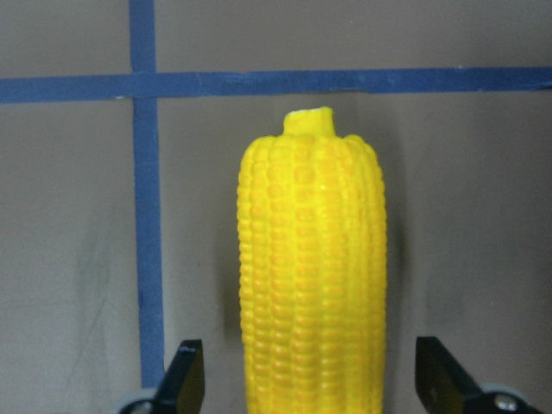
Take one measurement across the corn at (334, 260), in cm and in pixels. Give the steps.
Real span ≈ 4.8 cm
Edges: (241, 260), (385, 260)
Apparent span = 385 - 241 = 144 px
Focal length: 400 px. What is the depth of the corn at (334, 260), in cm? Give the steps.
Depth = focal length * real span / apparent span = 400 * 4.8 / 144 = 13.3 cm
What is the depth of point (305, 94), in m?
0.16
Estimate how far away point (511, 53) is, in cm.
16.6
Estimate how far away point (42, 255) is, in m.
0.16
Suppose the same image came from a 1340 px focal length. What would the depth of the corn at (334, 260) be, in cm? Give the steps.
Depth = focal length * real span / apparent span = 1340 * 4.8 / 144 = 44.7 cm
